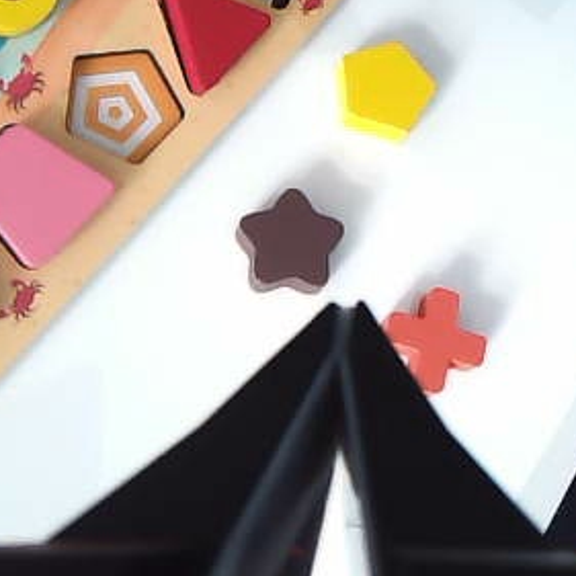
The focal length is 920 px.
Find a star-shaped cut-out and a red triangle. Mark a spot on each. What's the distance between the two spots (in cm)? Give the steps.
Star-shaped cut-out: at (288, 240), depth ≈ 29.2 cm
Red triangle: at (216, 29), depth ≈ 29.8 cm
Difference in the image plane ≈ 7.2 cm
Depth difference = 29.8 − 29.2 = 0.6 cm
Distance = √(difference in the image plane² + depth difference²) = √(7.2² + 0.6²) = 7.2 cm
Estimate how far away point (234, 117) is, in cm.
30.9
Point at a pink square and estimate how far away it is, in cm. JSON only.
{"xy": [37, 193], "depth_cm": 26.5}
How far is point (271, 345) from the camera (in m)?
0.29
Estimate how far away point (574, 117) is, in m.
0.36
